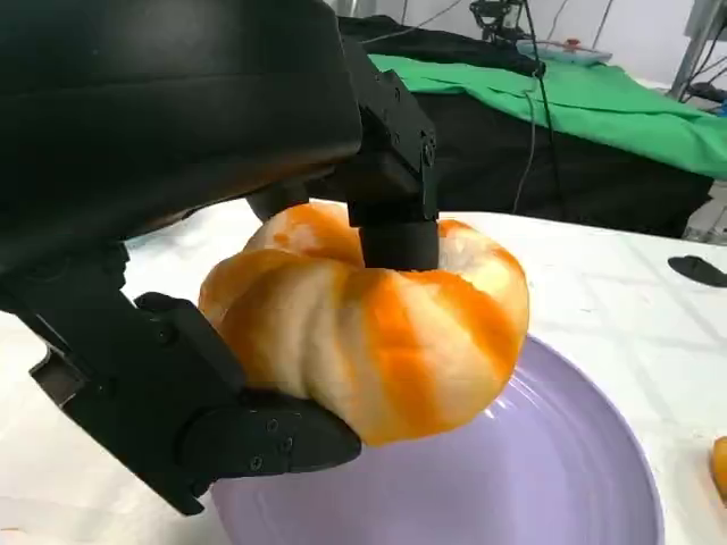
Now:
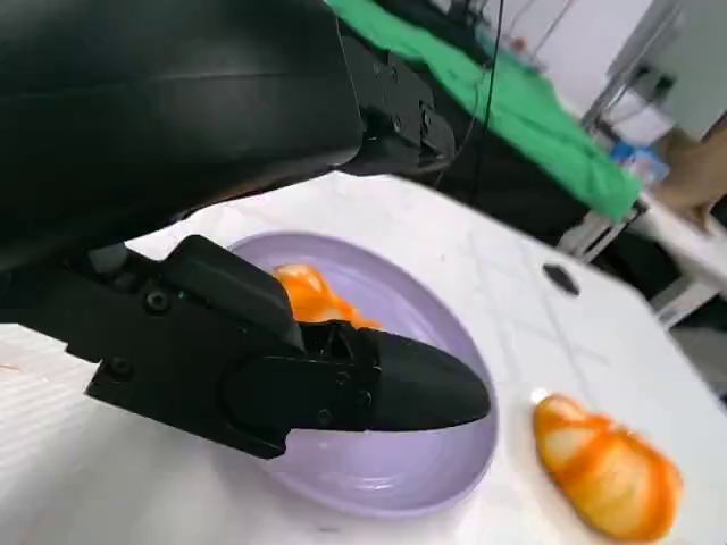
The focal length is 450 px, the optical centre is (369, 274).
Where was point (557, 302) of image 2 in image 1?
[702, 302]
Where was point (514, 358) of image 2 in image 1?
[658, 389]
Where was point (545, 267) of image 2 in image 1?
[673, 262]
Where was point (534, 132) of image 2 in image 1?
[610, 118]
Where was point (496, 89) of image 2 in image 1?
[551, 90]
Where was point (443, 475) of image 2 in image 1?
out of view
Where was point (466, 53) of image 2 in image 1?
[512, 70]
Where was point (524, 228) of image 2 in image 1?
[635, 226]
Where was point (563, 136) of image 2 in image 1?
[650, 113]
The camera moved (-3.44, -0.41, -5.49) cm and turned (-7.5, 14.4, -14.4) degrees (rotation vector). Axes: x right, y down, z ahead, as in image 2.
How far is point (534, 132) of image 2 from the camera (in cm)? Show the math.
Match in image 1: (610, 118)
Lens distortion: small
Corrected for the turn = (610, 118) rotated by (7.5, -14.4, 14.4) degrees = (522, 118)
Disparity in y = 118 - 132 = -14 px
Pixels from centre = 118 - 274 = -156 px
Depth = (focal length * move down - pixels from centre * move ahead) / disparity = (450 * (-0.41) - (-156) * (-5.49)) / (-14) = (-184.5 - 856.44) / (-14) = -1040.94 / (-14) = 74.4 cm
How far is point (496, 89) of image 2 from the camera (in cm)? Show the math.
Match in image 1: (551, 90)
Lens distortion: small
Corrected for the turn = (551, 90) rotated by (7.5, -14.4, 14.4) degrees = (482, 73)
Disparity in y = 73 - 89 = -16 px
Pixels from centre = 73 - 274 = -201 px
Depth = (focal length * move down - pixels from centre * move ahead) / disparity = (450 * (-0.41) - (-201) * (-5.49)) / (-16) = (-184.5 - 1103.49) / (-16) = -1287.99 / (-16) = 80.5 cm
